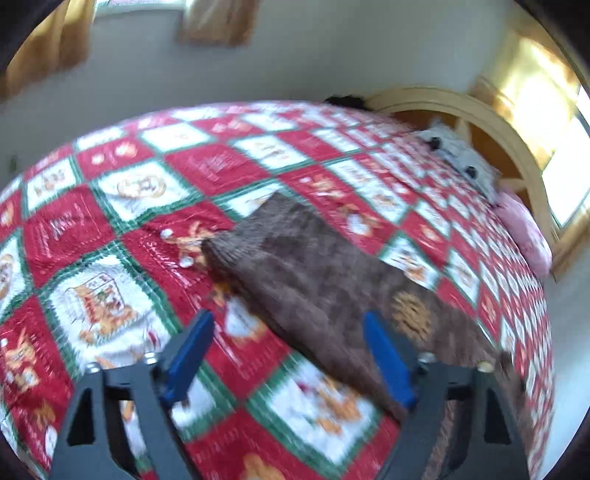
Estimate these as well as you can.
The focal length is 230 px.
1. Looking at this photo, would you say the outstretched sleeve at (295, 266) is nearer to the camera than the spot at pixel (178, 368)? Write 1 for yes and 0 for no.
0
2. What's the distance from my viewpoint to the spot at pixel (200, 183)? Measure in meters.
Approx. 0.209 m
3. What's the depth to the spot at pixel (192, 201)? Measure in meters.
Approx. 0.191 m
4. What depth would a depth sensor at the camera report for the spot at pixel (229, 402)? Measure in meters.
Approx. 0.108 m
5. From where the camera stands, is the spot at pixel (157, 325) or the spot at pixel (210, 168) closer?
The spot at pixel (157, 325)
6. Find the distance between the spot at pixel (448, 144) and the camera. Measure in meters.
Approx. 0.919 m
